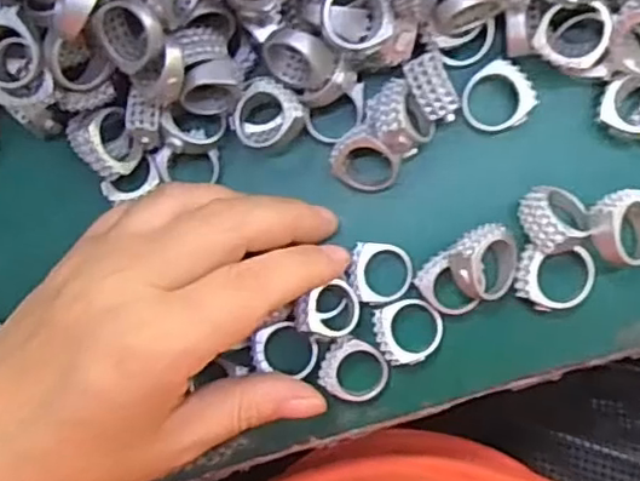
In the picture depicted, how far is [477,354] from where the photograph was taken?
267mm

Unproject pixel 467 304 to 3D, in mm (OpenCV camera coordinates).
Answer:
(51, 23, 261)

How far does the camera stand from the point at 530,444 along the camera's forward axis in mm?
364

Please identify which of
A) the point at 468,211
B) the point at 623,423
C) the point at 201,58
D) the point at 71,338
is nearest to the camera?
the point at 71,338

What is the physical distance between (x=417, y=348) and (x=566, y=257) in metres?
0.060

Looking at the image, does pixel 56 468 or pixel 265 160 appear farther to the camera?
pixel 265 160

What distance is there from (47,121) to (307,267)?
0.367 feet

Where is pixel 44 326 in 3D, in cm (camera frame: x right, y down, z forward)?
(-8.6, 2.7, 21.9)

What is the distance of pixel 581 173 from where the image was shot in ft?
0.868

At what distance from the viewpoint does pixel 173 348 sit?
0.208 metres

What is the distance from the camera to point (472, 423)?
0.376 m

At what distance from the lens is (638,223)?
0.847 feet

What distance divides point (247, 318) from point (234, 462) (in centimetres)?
8.0

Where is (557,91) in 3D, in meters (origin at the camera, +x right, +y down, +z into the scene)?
(0.081, -0.051, 0.262)

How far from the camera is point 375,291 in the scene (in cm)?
26.1

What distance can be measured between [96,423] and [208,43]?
0.129 m

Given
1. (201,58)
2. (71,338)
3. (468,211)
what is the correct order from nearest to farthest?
(71,338)
(201,58)
(468,211)

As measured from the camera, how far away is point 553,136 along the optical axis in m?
0.264

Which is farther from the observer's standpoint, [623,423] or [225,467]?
[623,423]

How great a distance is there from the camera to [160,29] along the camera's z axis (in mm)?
227

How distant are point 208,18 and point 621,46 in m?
0.133

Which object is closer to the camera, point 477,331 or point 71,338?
point 71,338

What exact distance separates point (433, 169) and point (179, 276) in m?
0.103
